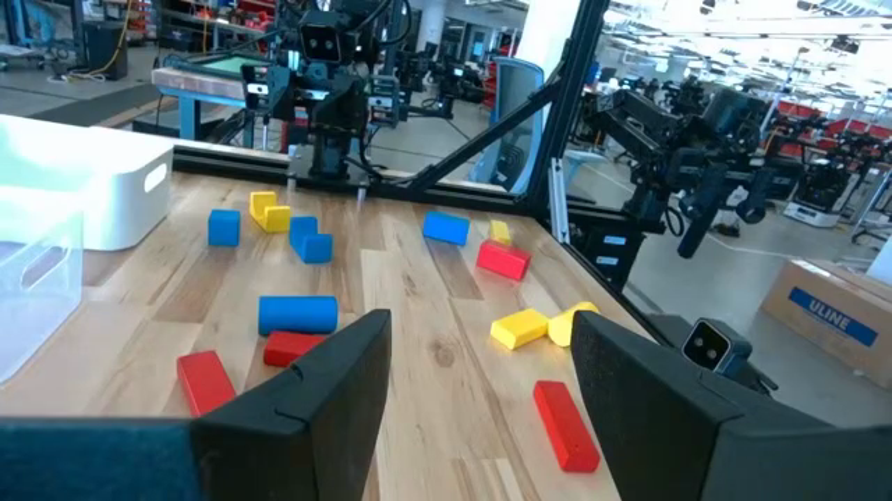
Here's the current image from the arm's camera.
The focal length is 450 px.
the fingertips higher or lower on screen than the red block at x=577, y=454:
higher
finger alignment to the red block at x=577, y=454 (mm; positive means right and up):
(76, -176)
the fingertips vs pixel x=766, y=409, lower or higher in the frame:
higher
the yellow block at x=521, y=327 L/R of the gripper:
right
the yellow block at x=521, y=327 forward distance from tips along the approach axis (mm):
290
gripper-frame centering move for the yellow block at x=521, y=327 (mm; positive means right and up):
(59, -160)
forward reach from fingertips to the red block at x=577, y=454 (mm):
144
